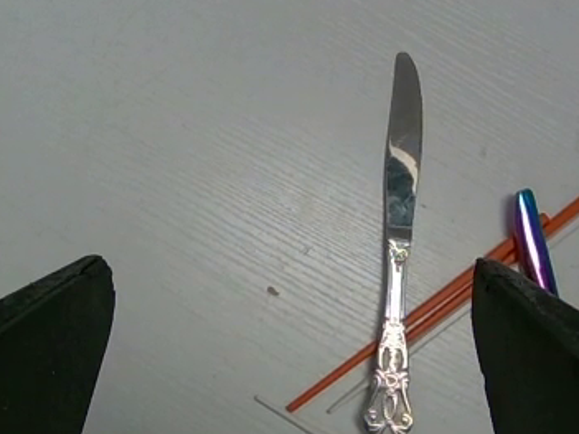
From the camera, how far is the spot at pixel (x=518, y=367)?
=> 4.4 in
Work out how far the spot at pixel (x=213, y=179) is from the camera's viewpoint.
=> 14.5 in
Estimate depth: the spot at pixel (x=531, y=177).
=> 15.3 in
